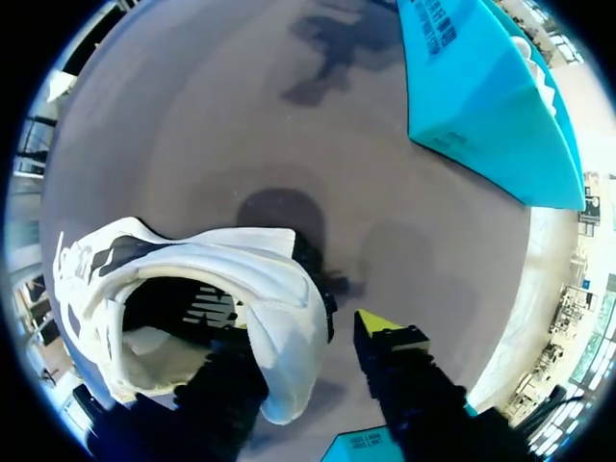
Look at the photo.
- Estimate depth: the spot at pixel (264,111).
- Somewhere near 143 mm.
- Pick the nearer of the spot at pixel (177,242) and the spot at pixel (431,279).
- The spot at pixel (177,242) sits closer.
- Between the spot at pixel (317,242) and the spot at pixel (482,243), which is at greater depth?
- The spot at pixel (482,243) is deeper.
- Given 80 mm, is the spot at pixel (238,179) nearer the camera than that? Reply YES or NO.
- NO
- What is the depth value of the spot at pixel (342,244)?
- The spot at pixel (342,244) sits about 167 mm away.
